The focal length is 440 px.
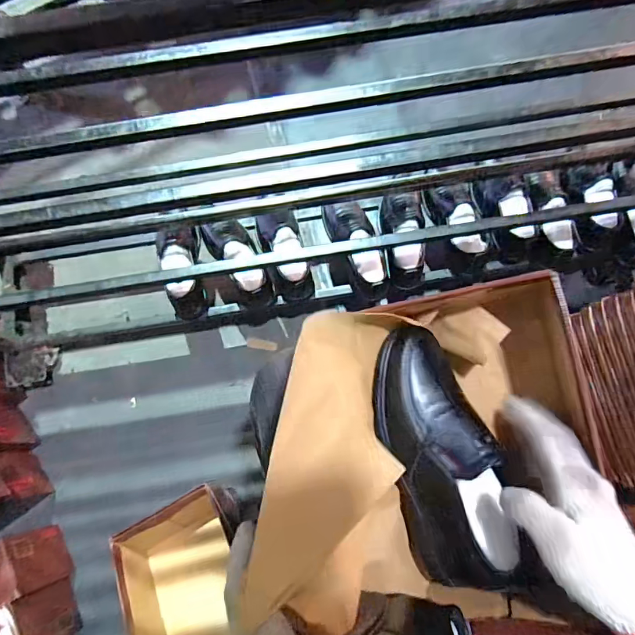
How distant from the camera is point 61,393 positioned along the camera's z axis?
109.1 centimetres

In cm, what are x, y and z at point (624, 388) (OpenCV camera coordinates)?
(56.3, 13.3, 80.5)

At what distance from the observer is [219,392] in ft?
3.704

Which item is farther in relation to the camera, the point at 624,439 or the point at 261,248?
the point at 261,248

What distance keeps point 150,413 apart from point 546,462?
98.8 cm

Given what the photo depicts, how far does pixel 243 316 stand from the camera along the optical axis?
1.025 meters

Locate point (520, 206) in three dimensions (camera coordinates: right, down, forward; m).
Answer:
(0.442, -0.237, 0.982)

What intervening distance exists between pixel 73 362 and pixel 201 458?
398mm

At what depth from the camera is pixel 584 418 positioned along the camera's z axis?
914 mm

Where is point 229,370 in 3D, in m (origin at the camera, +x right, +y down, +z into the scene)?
(-0.227, 0.141, 1.133)

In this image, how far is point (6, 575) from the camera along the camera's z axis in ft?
2.684

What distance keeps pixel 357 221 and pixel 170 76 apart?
0.806 metres

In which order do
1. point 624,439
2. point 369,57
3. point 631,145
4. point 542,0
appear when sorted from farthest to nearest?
1. point 369,57
2. point 631,145
3. point 624,439
4. point 542,0

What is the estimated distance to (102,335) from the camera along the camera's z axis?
1.079 m

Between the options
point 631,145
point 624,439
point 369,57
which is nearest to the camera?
point 624,439

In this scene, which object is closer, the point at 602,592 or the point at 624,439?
the point at 602,592

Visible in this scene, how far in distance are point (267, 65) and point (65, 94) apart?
581mm

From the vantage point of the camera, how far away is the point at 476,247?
954mm

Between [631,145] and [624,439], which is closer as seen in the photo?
[624,439]

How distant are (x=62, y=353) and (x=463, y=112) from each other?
1.233m

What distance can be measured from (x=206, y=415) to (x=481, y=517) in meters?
0.845

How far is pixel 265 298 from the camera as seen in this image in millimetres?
994

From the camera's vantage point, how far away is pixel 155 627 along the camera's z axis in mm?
744
